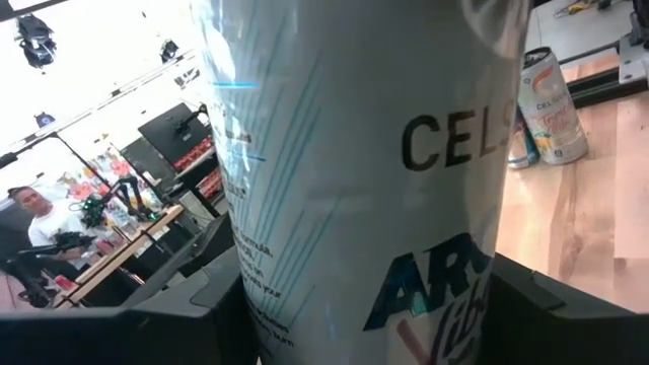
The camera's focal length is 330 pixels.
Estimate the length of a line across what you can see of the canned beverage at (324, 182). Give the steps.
True size ≈ 5.2 cm
Edges: (223, 182), (504, 182)
Size in the image = 504 - 223 = 281 px
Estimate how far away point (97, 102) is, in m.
3.980
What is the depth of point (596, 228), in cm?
35.1
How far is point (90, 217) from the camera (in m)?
2.584
